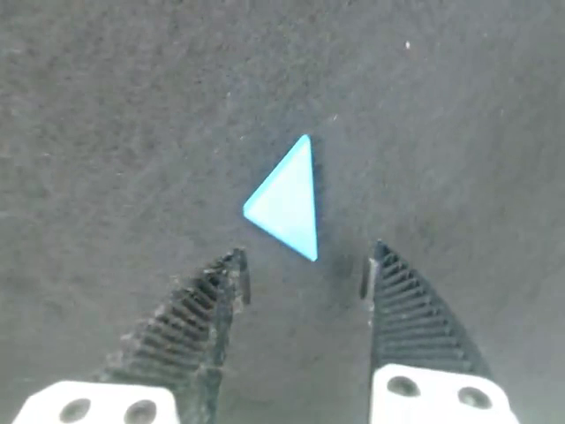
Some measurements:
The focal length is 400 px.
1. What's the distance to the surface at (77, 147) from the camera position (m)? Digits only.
0.137
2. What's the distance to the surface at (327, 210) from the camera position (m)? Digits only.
0.156
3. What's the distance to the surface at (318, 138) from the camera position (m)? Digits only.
0.144
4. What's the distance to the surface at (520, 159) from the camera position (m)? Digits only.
0.157
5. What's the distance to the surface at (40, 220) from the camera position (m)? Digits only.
0.148
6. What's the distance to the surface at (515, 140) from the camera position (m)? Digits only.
0.154
